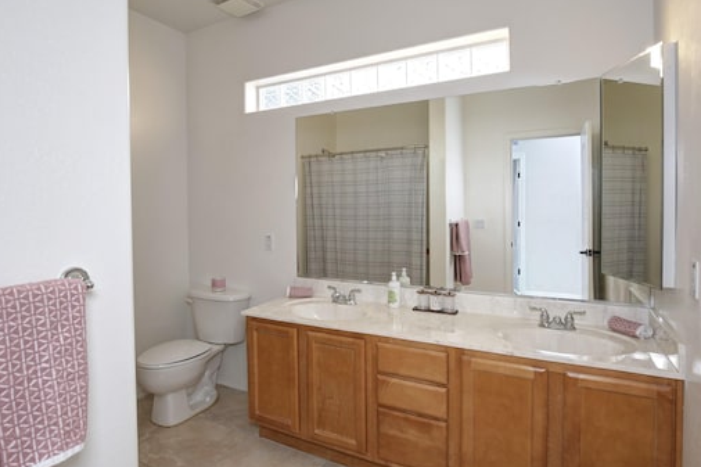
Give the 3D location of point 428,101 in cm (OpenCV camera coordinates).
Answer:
(47, -81, 239)

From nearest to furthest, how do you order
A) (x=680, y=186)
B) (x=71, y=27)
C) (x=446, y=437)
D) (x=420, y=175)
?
(x=71, y=27) < (x=680, y=186) < (x=446, y=437) < (x=420, y=175)

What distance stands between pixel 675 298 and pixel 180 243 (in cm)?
316

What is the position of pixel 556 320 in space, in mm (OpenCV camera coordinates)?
(1021, 430, 2059)

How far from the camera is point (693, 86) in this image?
133 cm

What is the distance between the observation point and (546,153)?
215cm

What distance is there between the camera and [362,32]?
2523mm

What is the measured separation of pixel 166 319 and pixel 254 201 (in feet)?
3.99

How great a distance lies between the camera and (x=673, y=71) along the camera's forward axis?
1.52 meters

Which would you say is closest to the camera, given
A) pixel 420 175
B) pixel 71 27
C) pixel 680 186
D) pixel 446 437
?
pixel 71 27

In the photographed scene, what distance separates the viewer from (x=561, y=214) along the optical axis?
7.08ft

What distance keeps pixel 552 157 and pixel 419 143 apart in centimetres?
73

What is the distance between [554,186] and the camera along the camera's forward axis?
216cm

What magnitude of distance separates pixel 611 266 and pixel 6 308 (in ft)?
7.68

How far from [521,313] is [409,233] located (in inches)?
30.4

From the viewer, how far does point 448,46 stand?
7.76 ft

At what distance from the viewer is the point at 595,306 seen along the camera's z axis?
6.84ft

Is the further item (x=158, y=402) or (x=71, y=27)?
(x=158, y=402)

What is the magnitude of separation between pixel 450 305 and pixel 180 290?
2221 mm

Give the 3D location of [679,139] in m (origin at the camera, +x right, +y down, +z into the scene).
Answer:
(1.19, -0.35, 1.49)

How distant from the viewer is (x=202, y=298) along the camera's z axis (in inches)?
118

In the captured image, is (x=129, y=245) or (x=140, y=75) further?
(x=140, y=75)
